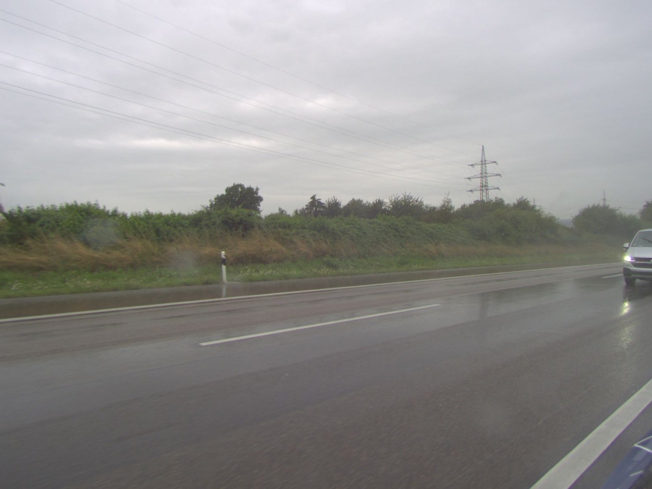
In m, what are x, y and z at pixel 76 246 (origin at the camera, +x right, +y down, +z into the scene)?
(-9.09, 0.05, 14.97)

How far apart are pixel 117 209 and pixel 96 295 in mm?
8970

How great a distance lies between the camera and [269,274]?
16.1 m

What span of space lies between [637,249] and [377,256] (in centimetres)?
1237

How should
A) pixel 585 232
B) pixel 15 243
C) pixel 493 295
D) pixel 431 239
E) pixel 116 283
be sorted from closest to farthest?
pixel 493 295
pixel 116 283
pixel 15 243
pixel 431 239
pixel 585 232

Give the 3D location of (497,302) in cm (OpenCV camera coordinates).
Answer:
(381, 124, 950)

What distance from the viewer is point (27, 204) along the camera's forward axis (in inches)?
604

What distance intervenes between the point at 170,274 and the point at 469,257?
21.8m

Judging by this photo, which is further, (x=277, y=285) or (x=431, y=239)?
(x=431, y=239)

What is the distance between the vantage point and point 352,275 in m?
19.0

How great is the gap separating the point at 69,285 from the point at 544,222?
4930 centimetres

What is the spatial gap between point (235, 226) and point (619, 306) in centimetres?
1625

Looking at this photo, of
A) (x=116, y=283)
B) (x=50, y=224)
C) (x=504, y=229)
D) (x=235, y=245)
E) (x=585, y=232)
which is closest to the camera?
(x=116, y=283)

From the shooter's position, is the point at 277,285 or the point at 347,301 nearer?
the point at 347,301

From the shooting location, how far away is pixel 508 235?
40.7 meters

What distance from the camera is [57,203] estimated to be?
16653mm

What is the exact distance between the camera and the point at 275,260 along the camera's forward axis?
19947 millimetres

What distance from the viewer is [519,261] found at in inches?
1173

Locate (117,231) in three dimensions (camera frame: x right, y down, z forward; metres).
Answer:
(-8.42, -0.49, 16.63)

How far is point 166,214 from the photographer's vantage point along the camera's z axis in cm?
1908

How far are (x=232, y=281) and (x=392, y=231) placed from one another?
15.7 meters

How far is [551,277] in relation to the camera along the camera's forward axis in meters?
17.1

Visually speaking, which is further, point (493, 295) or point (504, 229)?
point (504, 229)
